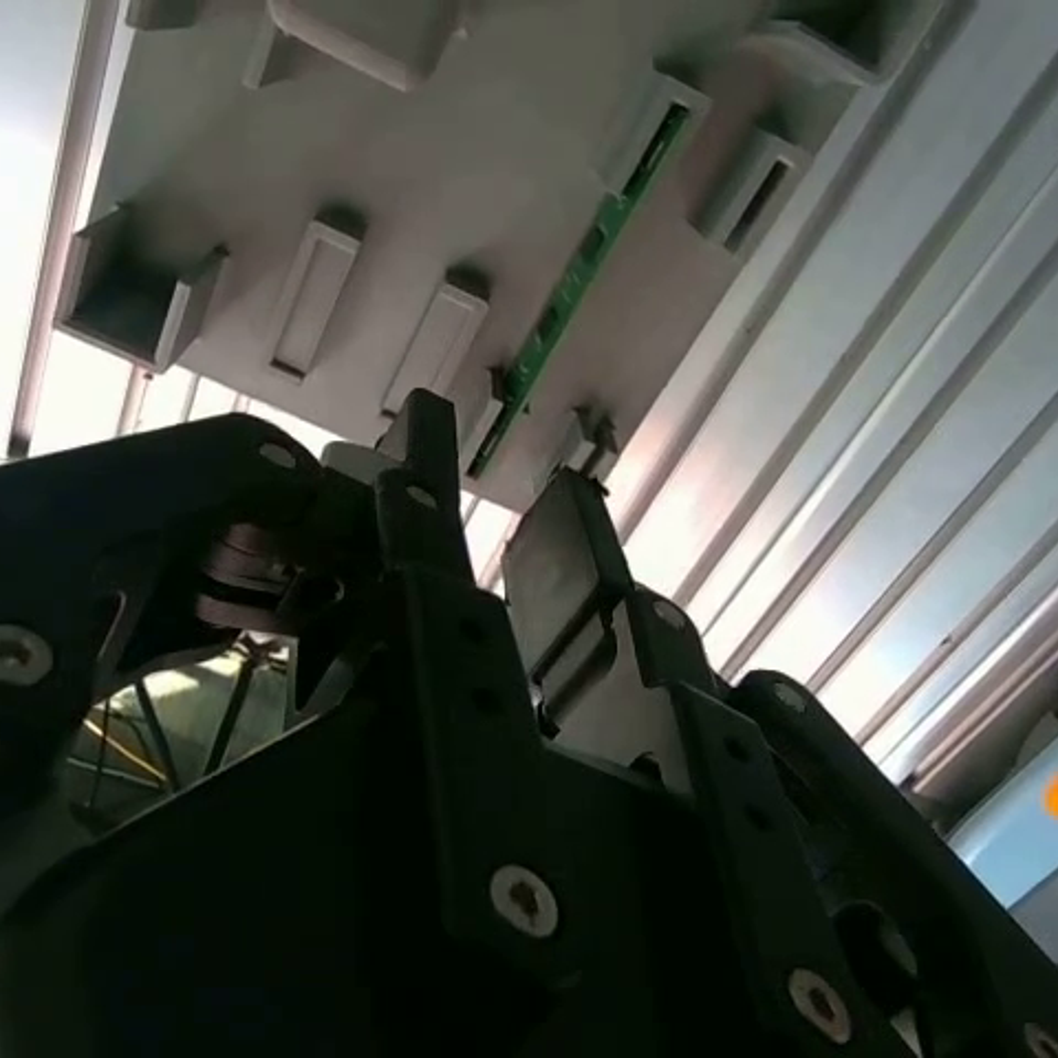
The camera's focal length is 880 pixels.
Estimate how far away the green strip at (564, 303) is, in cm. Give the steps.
Actual size ≈ 13.3 cm
Opposite edges: (470, 471), (677, 104)
Size in the image = √((677 − 470)² + (471 − 104)²) = 421 px
Depth = focal length × actual size / size in the image = 880 × 13.3 / 421 = 27.8 cm
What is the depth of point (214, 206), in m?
0.29
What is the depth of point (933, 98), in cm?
27.0
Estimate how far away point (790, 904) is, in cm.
7.8
